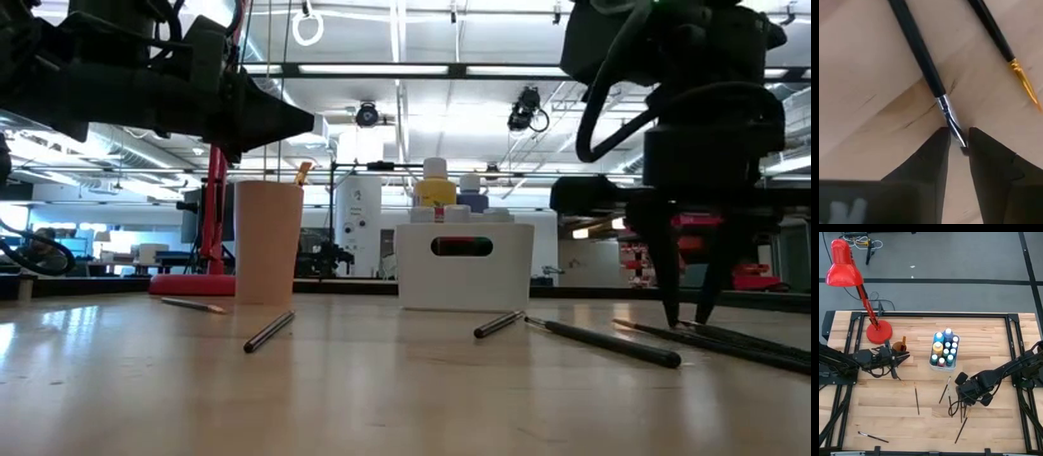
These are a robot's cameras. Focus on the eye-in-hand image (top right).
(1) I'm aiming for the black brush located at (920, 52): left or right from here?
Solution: left
